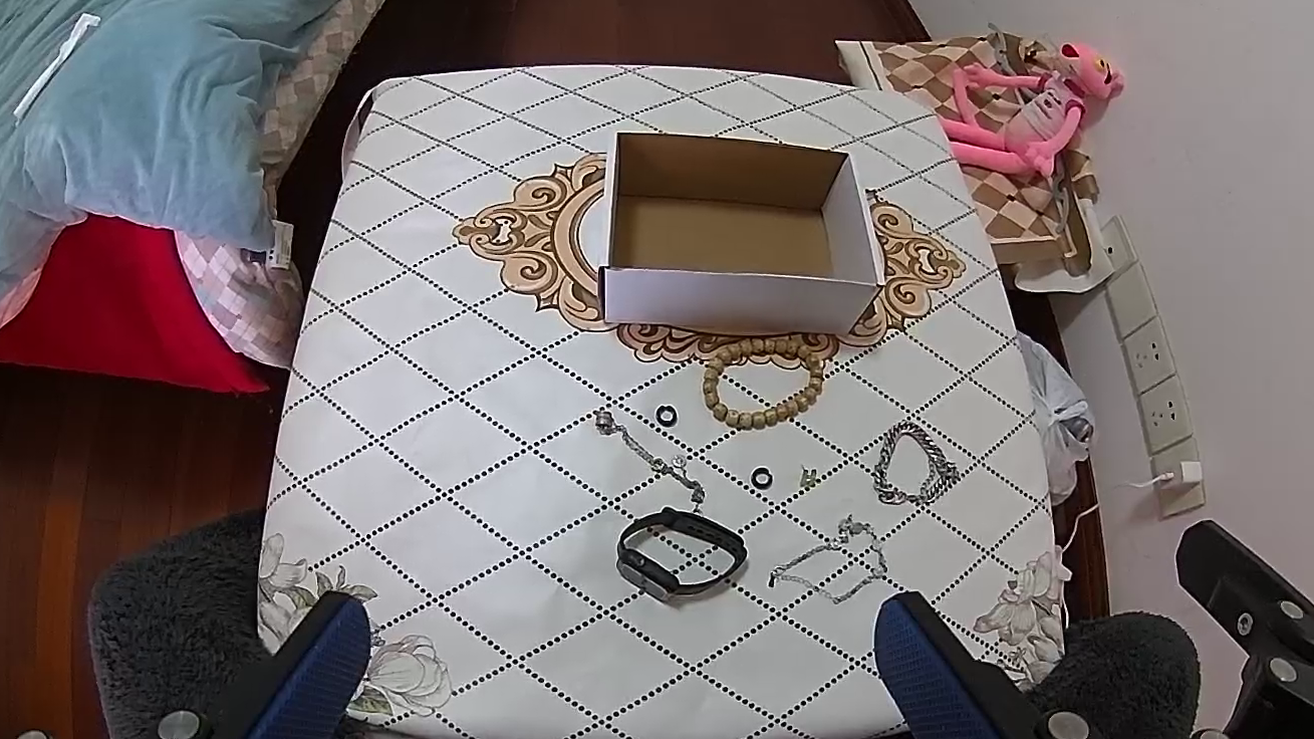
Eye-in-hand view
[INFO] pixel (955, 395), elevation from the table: 0 cm
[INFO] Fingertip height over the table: 24 cm
